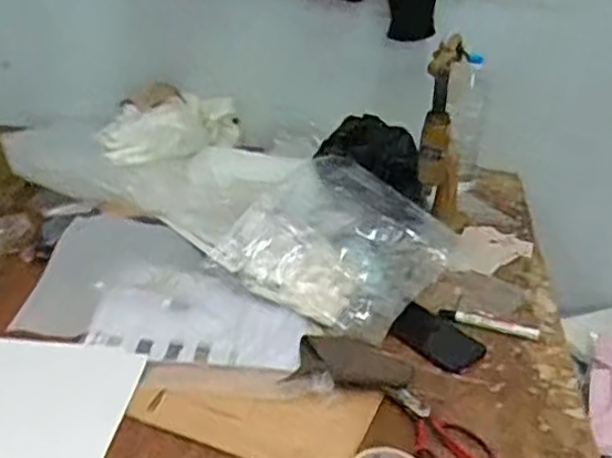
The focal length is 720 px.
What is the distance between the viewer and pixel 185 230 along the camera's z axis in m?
1.155

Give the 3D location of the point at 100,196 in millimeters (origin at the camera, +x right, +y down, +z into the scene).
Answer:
(-341, -54, 1194)

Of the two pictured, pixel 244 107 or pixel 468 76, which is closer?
pixel 468 76

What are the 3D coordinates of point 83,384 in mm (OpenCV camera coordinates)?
(-278, 194, 900)

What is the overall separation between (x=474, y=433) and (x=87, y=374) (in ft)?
1.574

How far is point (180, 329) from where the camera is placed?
97.2cm

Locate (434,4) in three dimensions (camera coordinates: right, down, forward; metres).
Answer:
(0.258, -0.451, 1.455)

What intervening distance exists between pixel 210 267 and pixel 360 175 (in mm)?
289

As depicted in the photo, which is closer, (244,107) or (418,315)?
(418,315)

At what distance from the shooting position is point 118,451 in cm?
80.9

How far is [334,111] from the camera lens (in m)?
1.477

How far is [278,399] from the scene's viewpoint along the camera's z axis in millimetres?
868

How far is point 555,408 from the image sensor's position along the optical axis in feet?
2.928

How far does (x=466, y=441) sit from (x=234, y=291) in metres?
0.399

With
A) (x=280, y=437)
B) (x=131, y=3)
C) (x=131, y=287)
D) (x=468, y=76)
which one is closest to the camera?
(x=280, y=437)

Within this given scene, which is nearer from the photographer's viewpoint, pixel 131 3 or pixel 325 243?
pixel 325 243

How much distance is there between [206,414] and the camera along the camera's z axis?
84.9 cm

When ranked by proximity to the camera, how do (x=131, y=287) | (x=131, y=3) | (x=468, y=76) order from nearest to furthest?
(x=131, y=287)
(x=468, y=76)
(x=131, y=3)

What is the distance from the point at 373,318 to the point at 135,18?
34.27 inches

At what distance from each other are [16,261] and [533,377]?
76.7 cm

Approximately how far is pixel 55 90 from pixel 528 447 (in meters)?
1.246

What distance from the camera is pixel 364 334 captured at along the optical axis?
99.4cm

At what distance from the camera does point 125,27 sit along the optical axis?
4.958 feet
